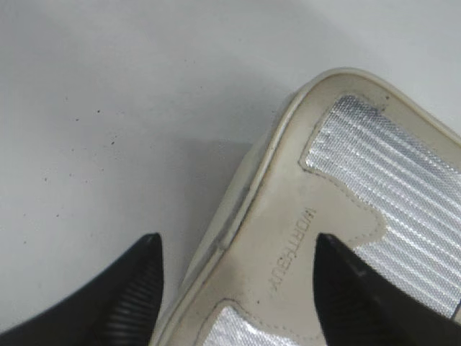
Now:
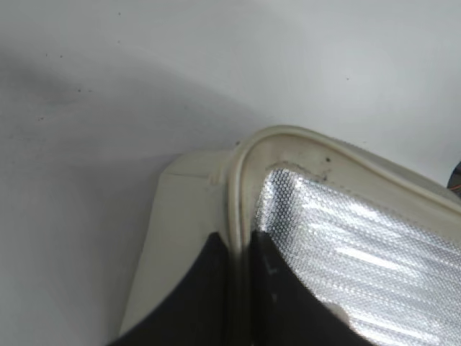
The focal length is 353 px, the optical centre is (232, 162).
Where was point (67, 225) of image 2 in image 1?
[159, 180]
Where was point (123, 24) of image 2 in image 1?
[230, 45]
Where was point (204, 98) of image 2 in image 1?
[280, 106]
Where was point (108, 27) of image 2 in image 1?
[219, 46]
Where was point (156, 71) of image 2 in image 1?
[247, 80]
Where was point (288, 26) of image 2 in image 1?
[358, 62]
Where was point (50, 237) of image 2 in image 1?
[145, 186]
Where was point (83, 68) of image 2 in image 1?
[195, 71]
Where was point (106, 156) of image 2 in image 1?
[197, 135]
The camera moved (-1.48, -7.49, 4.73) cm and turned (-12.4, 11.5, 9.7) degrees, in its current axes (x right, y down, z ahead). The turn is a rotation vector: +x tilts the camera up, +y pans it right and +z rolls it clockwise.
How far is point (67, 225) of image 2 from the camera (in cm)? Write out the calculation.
In image 1: (159, 180)
Lens distortion: small
Corrected for the turn = (159, 180) rotated by (12.4, -11.5, -9.7) degrees = (78, 121)
Disparity in y = 121 - 225 = -104 px
Pixels from centre = 121 - 162 = -41 px
Depth = (focal length * move down - pixels from centre * move ahead) / disparity = (353 * (-7.49) - (-41) * 4.73) / (-104) = (-2643.97 - (-193.93)) / (-104) = -2450.04 / (-104) = 23.6 cm
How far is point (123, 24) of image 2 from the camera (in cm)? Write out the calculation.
In image 1: (230, 45)
Lens distortion: small
Corrected for the turn = (230, 45) rotated by (12.4, -11.5, -9.7) degrees = (124, -44)
Disparity in y = -44 - 24 = -68 px
Pixels from centre = -44 - 162 = -206 px
Depth = (focal length * move down - pixels from centre * move ahead) / disparity = (353 * (-7.49) - (-206) * 4.73) / (-68) = (-2643.97 - (-974.38)) / (-68) = -1669.59 / (-68) = 24.6 cm
